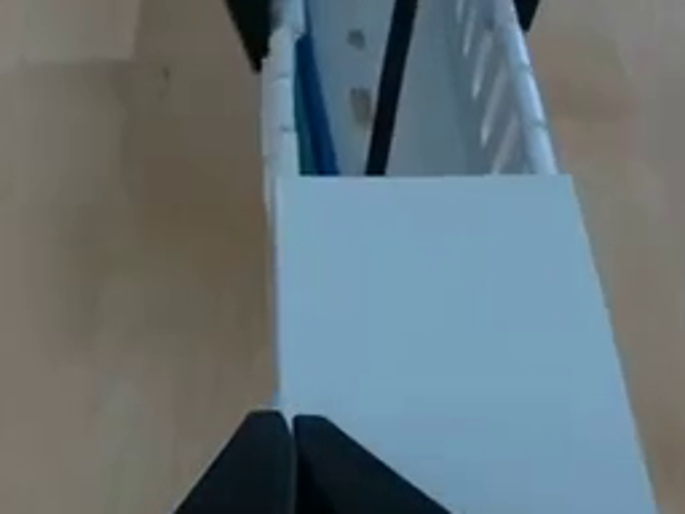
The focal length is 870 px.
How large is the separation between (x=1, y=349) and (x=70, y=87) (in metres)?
0.081

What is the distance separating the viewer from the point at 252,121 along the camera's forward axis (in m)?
0.228

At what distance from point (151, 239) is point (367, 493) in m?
0.135

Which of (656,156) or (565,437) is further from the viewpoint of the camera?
(656,156)

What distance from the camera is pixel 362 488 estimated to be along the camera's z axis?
0.083m

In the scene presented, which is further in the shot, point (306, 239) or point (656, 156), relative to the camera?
point (656, 156)

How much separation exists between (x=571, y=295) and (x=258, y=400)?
73 mm

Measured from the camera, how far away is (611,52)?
25.2cm

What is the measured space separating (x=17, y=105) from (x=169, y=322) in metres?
0.082

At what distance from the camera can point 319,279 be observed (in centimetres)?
13.5

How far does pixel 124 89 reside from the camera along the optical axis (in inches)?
9.14

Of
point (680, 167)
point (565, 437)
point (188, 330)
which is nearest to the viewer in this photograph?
point (565, 437)

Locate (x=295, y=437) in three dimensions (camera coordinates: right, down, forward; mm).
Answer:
(-5, 20, 96)

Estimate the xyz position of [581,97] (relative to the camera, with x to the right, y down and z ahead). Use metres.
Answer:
(0.060, -0.041, 0.241)

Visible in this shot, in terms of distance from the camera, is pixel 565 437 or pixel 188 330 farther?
pixel 188 330

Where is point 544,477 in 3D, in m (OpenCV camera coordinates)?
(0.026, 0.029, 0.118)

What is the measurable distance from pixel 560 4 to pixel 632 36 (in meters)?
0.022

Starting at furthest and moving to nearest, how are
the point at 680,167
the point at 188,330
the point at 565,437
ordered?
the point at 680,167
the point at 188,330
the point at 565,437

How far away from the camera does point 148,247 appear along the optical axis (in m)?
0.203

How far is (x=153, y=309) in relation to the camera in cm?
19.4

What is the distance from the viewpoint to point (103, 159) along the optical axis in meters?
0.218

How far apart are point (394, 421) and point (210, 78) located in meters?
0.142

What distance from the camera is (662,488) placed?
0.602ft
